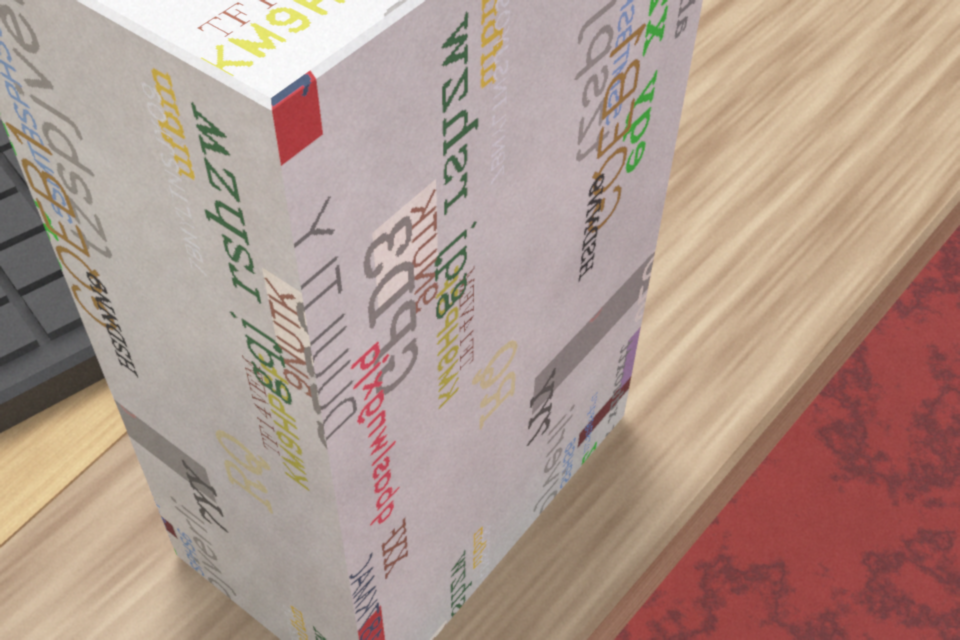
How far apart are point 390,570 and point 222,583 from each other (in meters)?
0.06

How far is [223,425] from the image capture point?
0.628 feet

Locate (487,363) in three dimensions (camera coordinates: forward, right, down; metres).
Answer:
(0.203, 0.001, 0.008)

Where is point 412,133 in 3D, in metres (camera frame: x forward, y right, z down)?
(0.144, -0.009, -0.024)

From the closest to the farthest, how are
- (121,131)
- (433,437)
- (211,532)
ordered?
(121,131) < (433,437) < (211,532)

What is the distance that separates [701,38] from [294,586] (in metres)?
0.27

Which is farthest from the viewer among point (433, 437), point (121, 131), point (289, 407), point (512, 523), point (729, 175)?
point (729, 175)

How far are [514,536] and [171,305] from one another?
12.6 cm

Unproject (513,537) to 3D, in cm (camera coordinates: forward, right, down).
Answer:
(27.1, 0.8, 5.2)

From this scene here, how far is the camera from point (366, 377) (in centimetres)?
16.7

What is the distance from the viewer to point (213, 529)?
0.776 feet

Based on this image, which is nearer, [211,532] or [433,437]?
[433,437]

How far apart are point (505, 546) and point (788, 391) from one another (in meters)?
0.09

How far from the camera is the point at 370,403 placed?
172mm

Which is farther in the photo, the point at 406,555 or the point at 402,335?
the point at 406,555

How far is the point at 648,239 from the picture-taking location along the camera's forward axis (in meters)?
0.24

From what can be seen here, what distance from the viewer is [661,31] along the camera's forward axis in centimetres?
19.3

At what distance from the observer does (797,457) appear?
113.2 cm

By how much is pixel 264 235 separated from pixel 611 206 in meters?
0.09

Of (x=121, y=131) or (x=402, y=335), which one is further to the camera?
(x=402, y=335)

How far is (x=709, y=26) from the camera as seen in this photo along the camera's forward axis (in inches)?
16.19

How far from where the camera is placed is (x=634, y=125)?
204mm

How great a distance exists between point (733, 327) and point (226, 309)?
0.635ft
